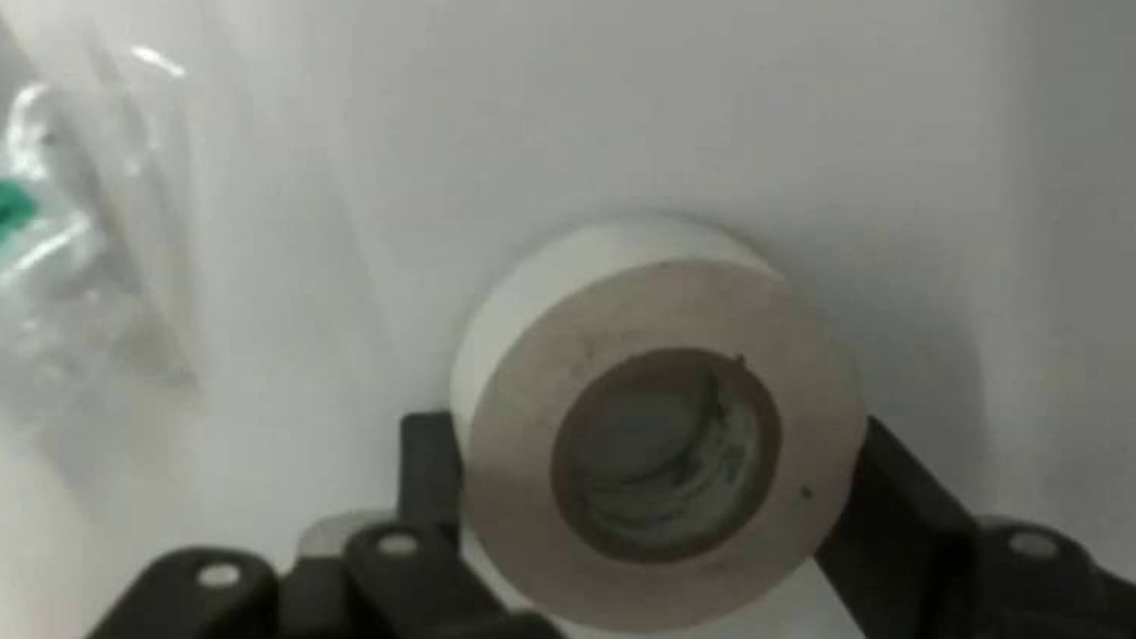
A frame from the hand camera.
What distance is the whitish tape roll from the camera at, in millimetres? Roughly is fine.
168 mm
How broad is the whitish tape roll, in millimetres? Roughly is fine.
54 mm
